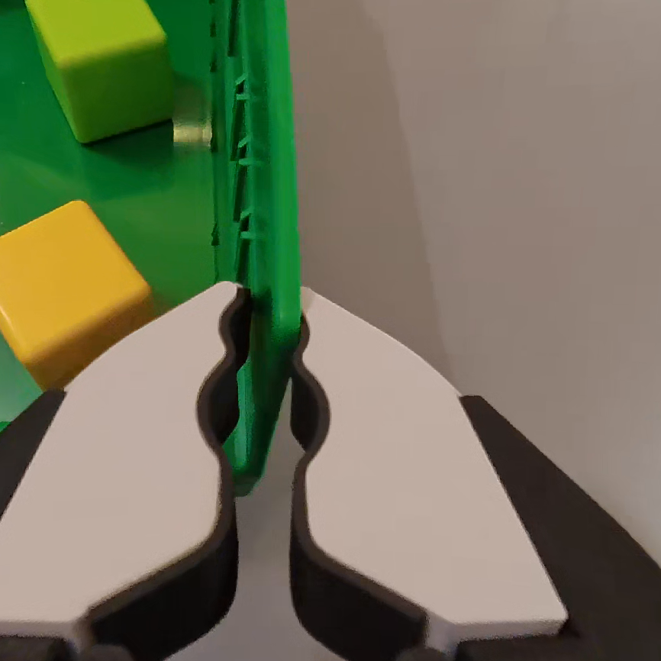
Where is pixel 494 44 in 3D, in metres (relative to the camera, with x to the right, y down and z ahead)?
(0.079, -0.142, 0.317)

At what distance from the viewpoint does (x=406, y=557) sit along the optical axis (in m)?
0.07

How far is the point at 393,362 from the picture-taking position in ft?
0.34

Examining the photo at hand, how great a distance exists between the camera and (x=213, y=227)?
237 millimetres

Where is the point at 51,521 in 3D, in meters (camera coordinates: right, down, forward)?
(-0.034, 0.023, 0.071)

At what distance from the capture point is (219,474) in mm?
79

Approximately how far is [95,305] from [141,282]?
0.01m

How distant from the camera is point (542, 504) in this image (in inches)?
3.12

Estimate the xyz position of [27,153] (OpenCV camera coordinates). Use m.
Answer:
(-0.124, -0.071, 0.238)

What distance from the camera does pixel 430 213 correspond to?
263 millimetres

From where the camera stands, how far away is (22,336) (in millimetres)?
162

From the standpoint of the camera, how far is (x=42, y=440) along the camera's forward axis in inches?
3.24

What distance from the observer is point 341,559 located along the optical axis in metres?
0.07
